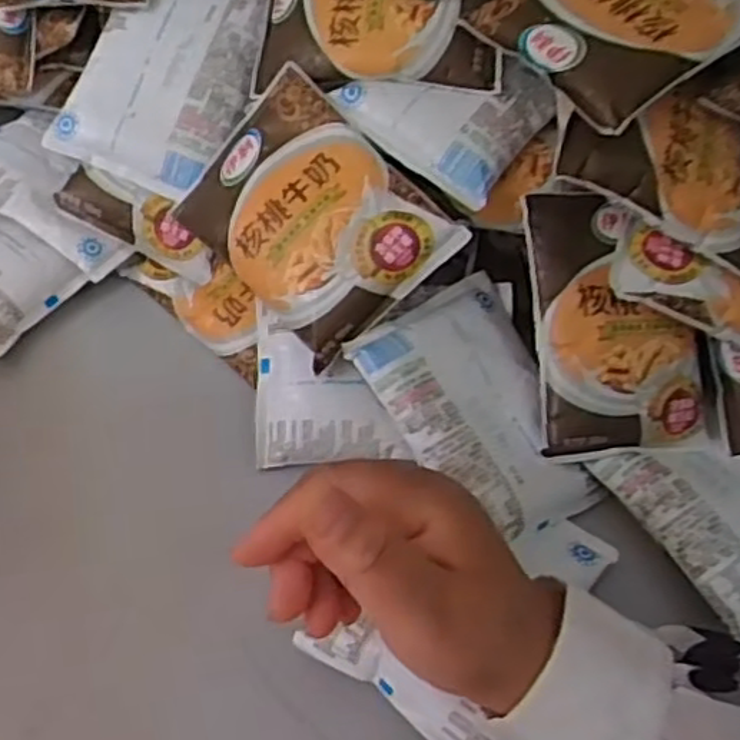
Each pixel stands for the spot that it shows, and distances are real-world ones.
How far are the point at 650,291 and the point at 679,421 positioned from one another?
6.9cm

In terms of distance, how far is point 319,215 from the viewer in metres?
0.435

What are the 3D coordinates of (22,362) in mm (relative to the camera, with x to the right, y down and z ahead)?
(-184, -4, 463)

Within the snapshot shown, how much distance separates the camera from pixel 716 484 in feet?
1.436

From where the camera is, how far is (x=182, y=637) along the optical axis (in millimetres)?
407

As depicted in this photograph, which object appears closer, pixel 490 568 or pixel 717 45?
pixel 490 568

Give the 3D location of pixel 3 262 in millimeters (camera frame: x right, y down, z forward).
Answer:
(-197, -58, 471)

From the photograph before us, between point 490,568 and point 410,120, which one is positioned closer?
point 490,568

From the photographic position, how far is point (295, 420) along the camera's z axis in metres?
0.448

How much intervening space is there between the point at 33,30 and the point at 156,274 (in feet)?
0.514

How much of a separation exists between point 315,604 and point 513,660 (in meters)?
0.077

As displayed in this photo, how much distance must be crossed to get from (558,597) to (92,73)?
1.175 ft

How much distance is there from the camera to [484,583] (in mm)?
314

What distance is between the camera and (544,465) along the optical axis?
435mm

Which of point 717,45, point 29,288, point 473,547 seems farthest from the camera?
point 29,288

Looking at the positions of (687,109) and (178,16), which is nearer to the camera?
(687,109)

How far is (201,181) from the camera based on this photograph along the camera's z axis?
18.50 inches

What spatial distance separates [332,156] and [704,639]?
0.898 feet

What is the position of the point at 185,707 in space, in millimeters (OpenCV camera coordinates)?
(-84, 153, 397)

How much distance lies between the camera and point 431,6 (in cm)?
44.3

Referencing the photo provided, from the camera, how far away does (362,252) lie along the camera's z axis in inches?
16.81

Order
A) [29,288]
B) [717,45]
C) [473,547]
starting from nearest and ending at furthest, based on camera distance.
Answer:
[473,547], [717,45], [29,288]

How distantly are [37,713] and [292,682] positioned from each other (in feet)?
0.376
